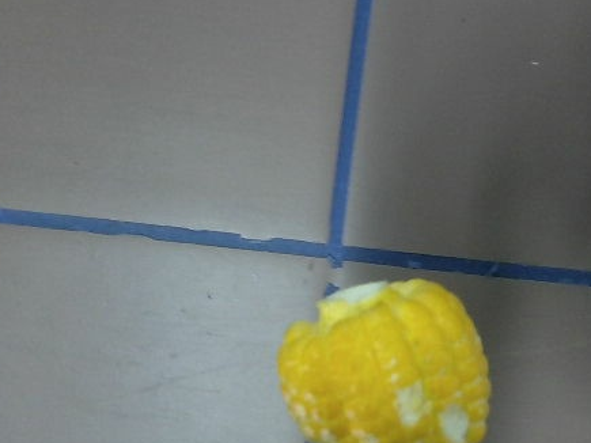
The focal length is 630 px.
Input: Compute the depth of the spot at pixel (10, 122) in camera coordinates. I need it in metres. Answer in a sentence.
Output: The spot at pixel (10, 122) lies at roughly 0.426 m from the camera.
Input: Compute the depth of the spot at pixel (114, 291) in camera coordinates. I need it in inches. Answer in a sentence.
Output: The camera sees the spot at pixel (114, 291) at a depth of 16.9 in.
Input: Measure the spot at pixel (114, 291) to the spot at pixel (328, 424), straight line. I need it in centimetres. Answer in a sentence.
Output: The spot at pixel (114, 291) and the spot at pixel (328, 424) sit about 32.2 cm from each other.
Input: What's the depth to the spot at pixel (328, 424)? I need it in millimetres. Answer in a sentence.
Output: The distance from the camera to the spot at pixel (328, 424) is 133 mm.
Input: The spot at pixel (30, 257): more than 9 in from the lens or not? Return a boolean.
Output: true
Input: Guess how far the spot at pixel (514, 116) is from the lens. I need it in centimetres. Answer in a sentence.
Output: The z-distance from the camera to the spot at pixel (514, 116) is 38.7 cm.
